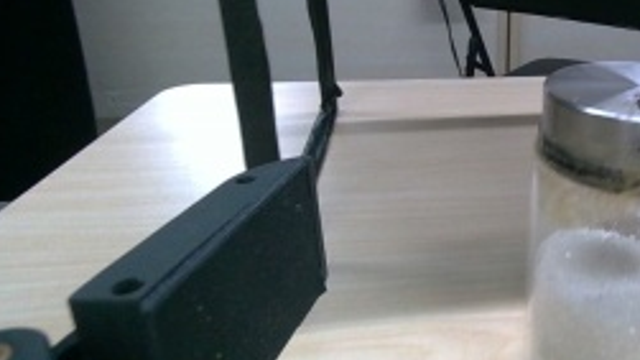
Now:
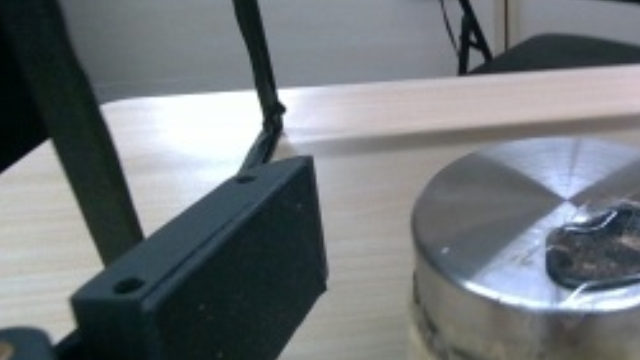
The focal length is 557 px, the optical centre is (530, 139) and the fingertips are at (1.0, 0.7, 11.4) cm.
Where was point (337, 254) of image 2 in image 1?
[405, 199]
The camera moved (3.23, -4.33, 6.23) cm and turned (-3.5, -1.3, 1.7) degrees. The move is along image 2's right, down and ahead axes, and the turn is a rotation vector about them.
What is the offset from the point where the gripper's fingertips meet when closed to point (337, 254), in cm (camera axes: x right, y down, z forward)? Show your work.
In image 1: (405, 199)
Lens distortion: small
Corrected for the turn = (405, 199) rotated by (3.5, 1.3, -1.7) degrees = (420, 168)
Parallax in y = 168 - 254 = -86 px
Pixels from centre = 168 - 139 = 29 px
Depth = (focal length · move down - pixels from centre · move ahead) / parallax = (557 · (-4.33) - 29 · 6.23) / (-86) = (-2411.81 - 180.67) / (-86) = -2592.48 / (-86) = 30.1 cm
Right of the camera = (x - centre x) · depth / focal length = (337 - 530) · 30.1 / 557 = -10.4 cm
Down from the camera = (y - centre y) · depth / focal length = (254 - 139) · 30.1 / 557 = 6.2 cm
Offset = (right, down, depth) - fingertips = (-10.4, 6.2, 30.1) - (1.0, 0.7, 11.4) = (-11.4, 5.5, 18.7) cm
Would the fingertips close on that exact spot? no
